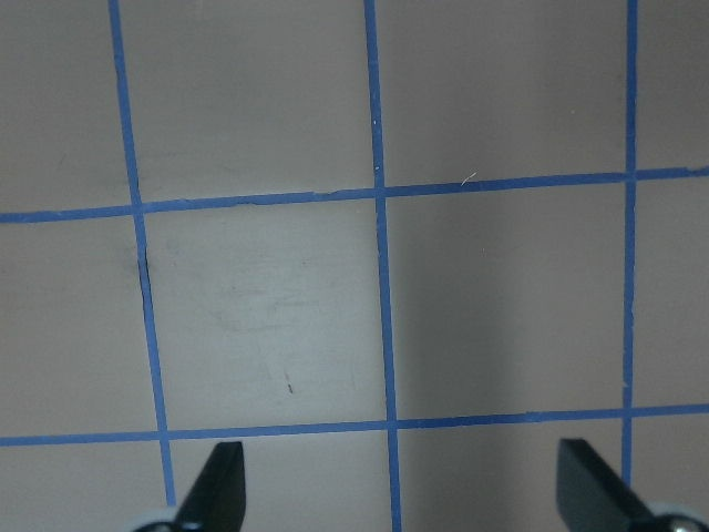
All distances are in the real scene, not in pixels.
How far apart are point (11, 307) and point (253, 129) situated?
1.021ft

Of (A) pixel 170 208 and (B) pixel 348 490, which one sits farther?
(B) pixel 348 490

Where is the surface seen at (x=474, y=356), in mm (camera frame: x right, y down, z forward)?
(117, 93, 520)

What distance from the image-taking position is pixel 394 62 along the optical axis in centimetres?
48.4

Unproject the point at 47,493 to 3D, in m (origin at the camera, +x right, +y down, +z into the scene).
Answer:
(-0.339, 0.248, 0.553)

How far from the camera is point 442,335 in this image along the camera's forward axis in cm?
51.8

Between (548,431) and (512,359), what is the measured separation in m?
0.087

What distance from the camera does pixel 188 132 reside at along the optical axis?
497 millimetres

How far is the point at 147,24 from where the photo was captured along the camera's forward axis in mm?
484

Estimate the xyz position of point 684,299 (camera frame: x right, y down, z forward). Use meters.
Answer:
(0.323, 0.035, 0.508)

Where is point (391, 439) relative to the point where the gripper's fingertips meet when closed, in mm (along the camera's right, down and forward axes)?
(22, 124, 374)

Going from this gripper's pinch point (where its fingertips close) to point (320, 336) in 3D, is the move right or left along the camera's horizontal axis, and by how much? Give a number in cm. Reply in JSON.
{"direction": "left", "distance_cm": 5.1}

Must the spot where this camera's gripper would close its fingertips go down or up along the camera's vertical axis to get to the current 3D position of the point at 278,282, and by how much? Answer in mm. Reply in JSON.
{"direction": "up", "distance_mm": 41}

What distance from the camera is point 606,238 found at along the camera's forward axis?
501 millimetres

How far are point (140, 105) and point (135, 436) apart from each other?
13.35 inches

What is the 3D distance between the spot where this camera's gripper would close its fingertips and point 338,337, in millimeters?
363

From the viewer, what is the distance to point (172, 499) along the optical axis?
551mm

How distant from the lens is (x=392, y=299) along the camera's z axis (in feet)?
1.689

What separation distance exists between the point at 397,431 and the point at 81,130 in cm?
43.7

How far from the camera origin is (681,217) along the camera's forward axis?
0.497 metres

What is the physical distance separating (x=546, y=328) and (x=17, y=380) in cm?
55.1

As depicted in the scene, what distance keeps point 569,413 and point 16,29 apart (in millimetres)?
665

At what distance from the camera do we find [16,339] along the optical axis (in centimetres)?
53.0

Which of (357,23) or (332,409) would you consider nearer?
(357,23)

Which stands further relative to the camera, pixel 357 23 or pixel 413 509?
pixel 413 509
